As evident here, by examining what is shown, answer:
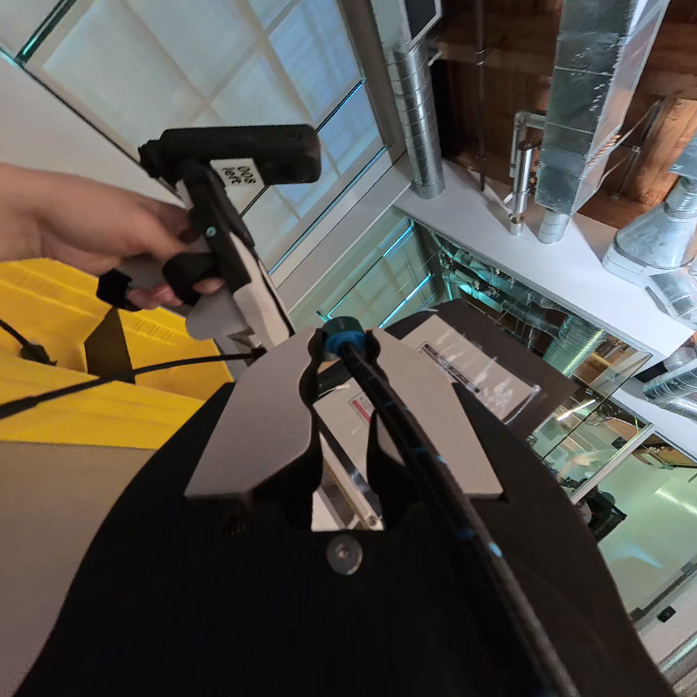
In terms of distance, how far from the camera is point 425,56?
2271 mm

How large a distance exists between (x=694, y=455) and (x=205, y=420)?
4434 mm

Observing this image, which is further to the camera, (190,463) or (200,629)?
(190,463)

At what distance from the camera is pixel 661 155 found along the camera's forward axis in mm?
2169

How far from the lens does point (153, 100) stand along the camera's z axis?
2.11 m

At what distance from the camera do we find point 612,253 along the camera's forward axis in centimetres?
230.6

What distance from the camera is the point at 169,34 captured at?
1.96 metres

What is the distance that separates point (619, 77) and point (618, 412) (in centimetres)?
360.3

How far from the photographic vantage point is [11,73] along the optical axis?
1.66 metres

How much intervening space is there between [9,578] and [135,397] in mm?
152

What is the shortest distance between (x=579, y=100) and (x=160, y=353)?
234.6 cm

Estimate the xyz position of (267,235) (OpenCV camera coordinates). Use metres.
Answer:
(-0.909, -1.261, 3.311)

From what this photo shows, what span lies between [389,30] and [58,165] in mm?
2429

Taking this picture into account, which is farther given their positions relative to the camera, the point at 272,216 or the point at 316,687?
the point at 272,216

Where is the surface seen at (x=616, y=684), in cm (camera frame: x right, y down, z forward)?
(3.4, 4.3, 3.8)

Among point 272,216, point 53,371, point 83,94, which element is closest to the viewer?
point 53,371

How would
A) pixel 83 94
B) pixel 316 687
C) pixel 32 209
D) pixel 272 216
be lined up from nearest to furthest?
1. pixel 316 687
2. pixel 32 209
3. pixel 83 94
4. pixel 272 216

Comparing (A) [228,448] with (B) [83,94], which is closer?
(A) [228,448]

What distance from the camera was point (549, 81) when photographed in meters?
2.32

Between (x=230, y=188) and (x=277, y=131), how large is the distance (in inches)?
120.96

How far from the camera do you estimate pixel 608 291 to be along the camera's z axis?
2.42 meters

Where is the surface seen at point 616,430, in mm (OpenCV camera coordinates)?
(3339, 1021, 3733)

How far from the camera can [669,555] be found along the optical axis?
2.92m
